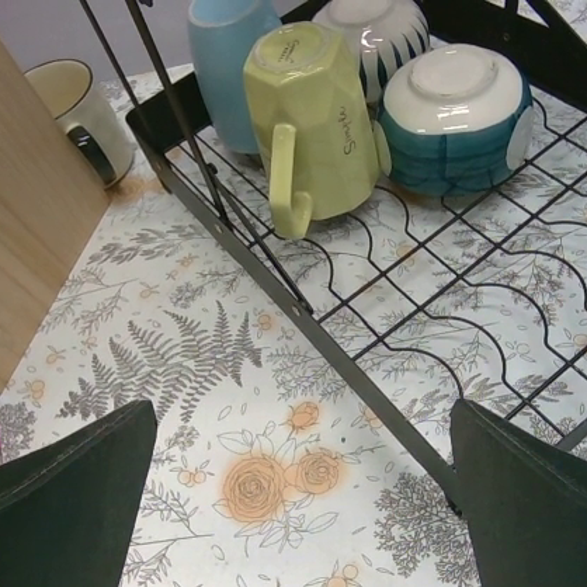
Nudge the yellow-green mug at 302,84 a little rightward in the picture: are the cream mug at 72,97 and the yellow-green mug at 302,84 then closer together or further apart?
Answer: further apart
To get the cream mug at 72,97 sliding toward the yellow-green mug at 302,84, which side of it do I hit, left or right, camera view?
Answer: left
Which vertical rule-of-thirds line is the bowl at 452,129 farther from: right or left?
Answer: left
